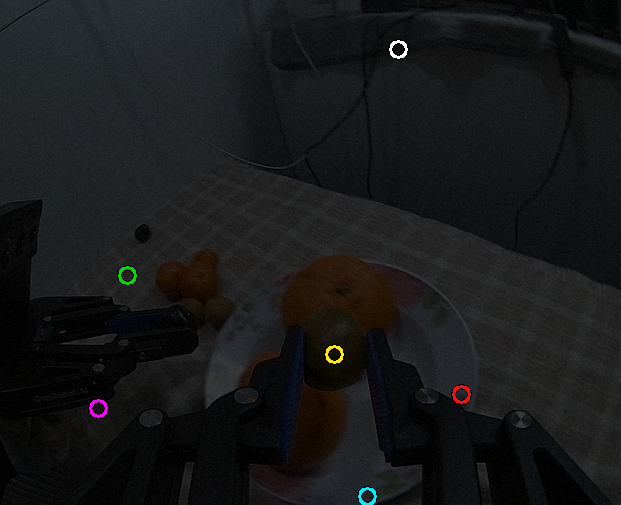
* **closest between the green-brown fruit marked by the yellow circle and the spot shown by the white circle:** green-brown fruit marked by the yellow circle
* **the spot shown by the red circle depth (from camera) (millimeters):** 154
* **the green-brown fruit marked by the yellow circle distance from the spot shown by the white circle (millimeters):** 386
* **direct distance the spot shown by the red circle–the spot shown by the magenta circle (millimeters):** 309
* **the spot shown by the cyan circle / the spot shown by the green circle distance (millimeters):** 365
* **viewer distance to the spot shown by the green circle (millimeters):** 356
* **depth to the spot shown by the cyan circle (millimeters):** 126
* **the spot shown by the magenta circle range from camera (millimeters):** 224
